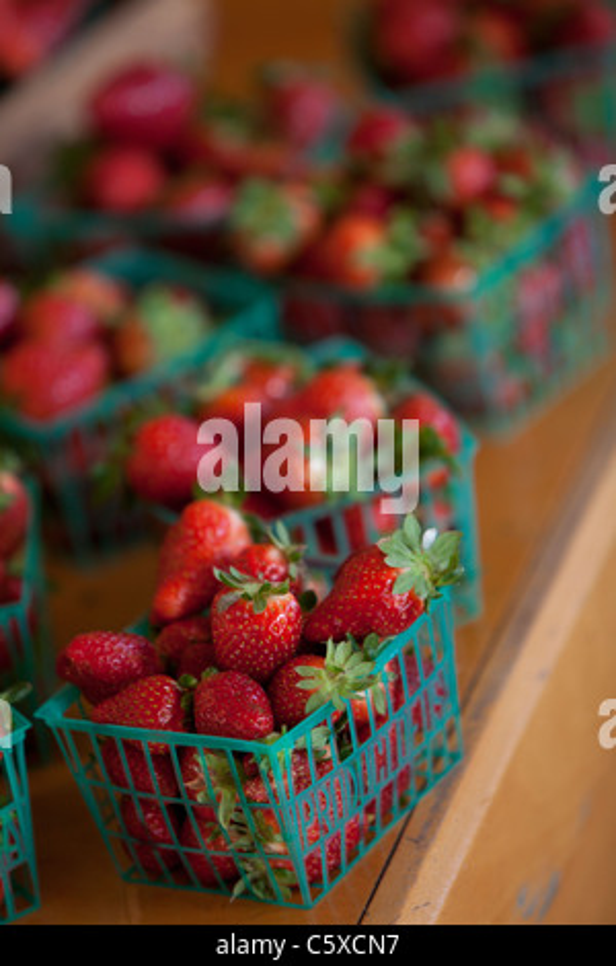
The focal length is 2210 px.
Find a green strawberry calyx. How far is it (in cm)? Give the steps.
Pixel: (341, 677)
Edges: (296, 685), (380, 675)
Apparent size = √((380 − 296)² + (685 − 675)²) = 85 px
Actual size ≈ 2.6 cm
Depth = focal length × actual size / apparent size = 2210 × 2.6 / 85 = 67.6 cm
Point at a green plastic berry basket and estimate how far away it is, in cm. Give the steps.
Pixel: (294, 786)
Edges: (101, 831), (458, 732)
Apparent size = √((458 − 101)² + (831 − 732)²) = 370 px
Actual size ≈ 11.8 cm
Depth = focal length × actual size / apparent size = 2210 × 11.8 / 370 = 70.5 cm
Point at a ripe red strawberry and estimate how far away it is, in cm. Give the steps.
Pixel: (387, 586)
Edges: (306, 638), (458, 537)
Apparent size = √((458 − 306)² + (638 − 537)²) = 182 px
Actual size ≈ 5.7 cm
Depth = focal length × actual size / apparent size = 2210 × 5.7 / 182 = 69.2 cm
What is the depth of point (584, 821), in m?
0.857
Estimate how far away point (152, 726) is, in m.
0.683
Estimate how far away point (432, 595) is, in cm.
70.3
